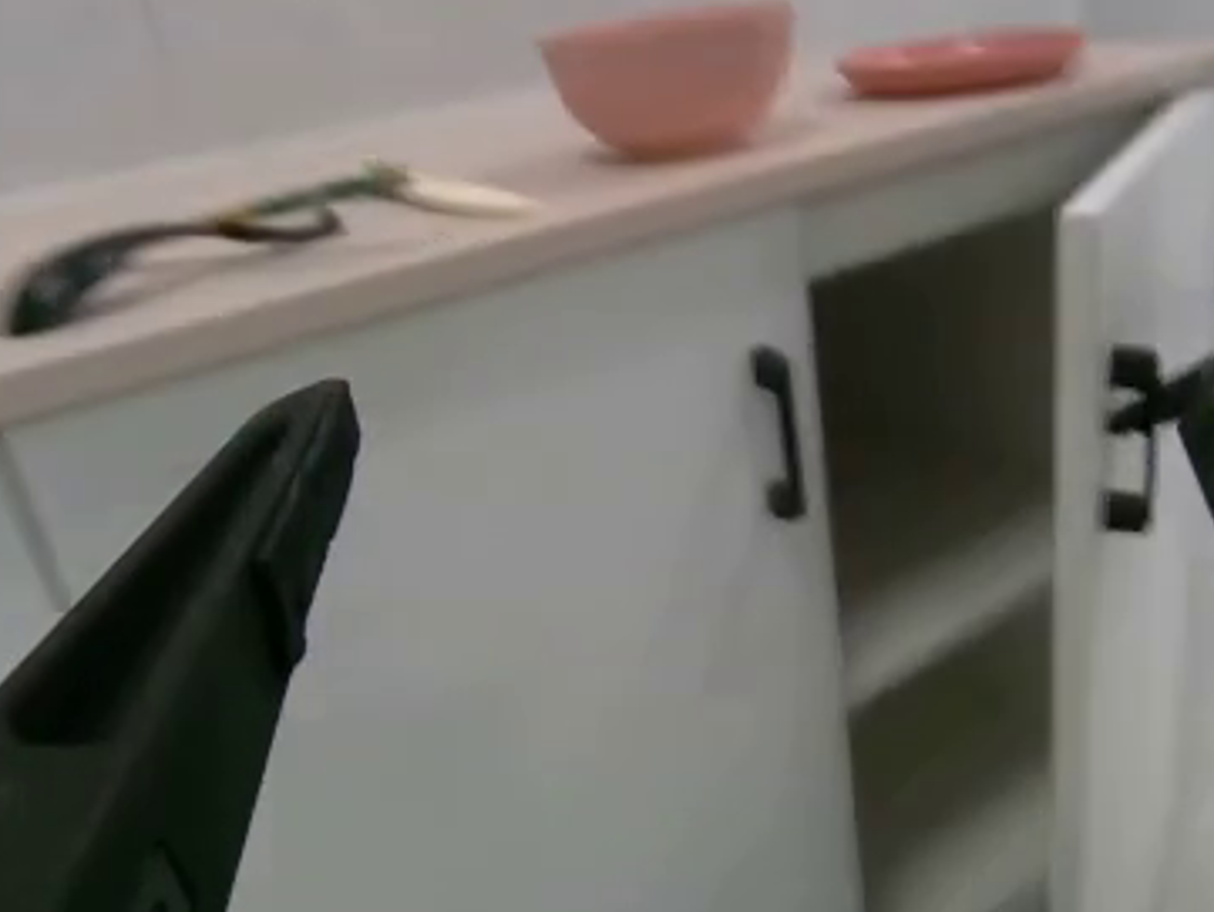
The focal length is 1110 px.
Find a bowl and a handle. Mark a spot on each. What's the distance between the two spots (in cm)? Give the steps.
Bowl: pixel (670, 79), depth ≈ 59.1 cm
Handle: pixel (765, 361), depth ≈ 61.6 cm
Gap in the image plane ≈ 15.8 cm
Depth gap = 61.6 − 59.1 = 2.5 cm
Total distance = √(gap in the image plane² + depth gap²) = √(15.8² + 2.5²) = 16.0 cm
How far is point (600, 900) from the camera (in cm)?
65.2
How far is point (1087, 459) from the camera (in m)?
0.585
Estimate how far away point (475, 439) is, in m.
0.531
